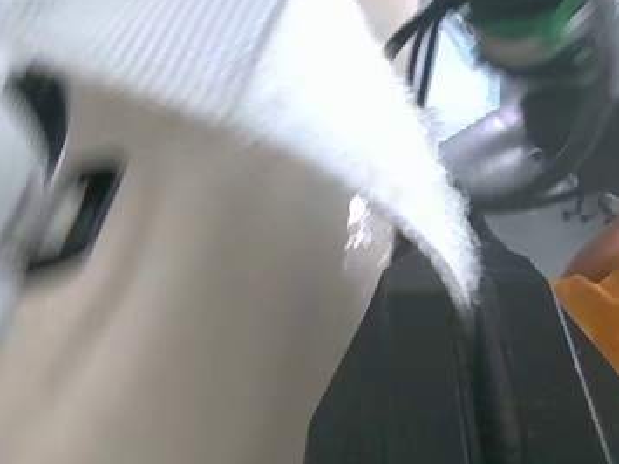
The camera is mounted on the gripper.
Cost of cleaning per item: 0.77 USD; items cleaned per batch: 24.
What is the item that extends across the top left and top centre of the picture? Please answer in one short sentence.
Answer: It is a piece of white, fuzzy-edged fabric with a ribbed section.
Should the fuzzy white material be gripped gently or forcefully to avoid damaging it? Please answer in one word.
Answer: Gently
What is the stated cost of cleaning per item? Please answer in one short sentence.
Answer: The stated cost of cleaning per item is 0.77 USD.
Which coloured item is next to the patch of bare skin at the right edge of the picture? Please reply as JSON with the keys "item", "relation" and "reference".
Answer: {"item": "orange item", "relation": "next to", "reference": "patch of bare skin"}
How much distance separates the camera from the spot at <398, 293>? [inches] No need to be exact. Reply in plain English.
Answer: The depth of the spot at <398, 293> is 3 inches.
